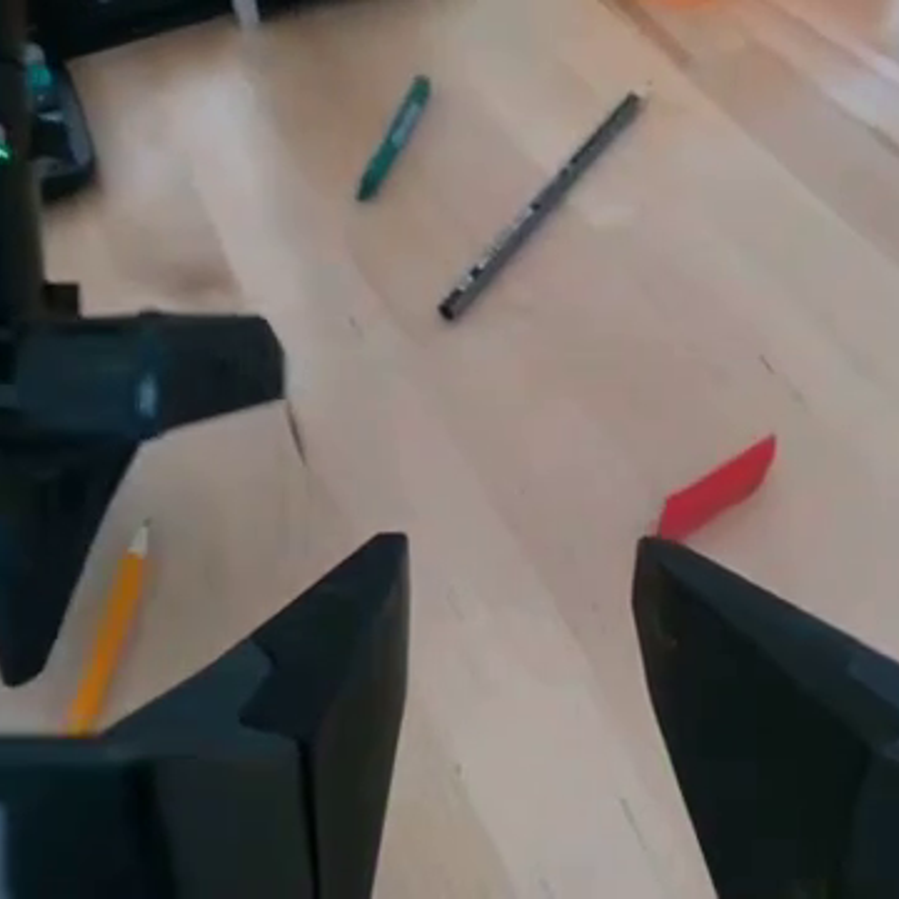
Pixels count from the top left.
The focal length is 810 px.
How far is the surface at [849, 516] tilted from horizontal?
Around 0 degrees
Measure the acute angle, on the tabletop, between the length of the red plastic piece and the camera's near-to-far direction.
Around 60 degrees
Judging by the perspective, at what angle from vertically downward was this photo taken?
Around 33 degrees
